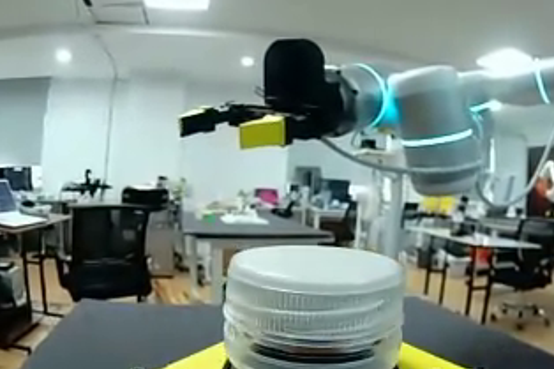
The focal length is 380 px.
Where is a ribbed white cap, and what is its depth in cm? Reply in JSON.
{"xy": [311, 318], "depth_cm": 7.0}
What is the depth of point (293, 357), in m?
0.071
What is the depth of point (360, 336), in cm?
7.3
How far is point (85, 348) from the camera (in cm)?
40.0
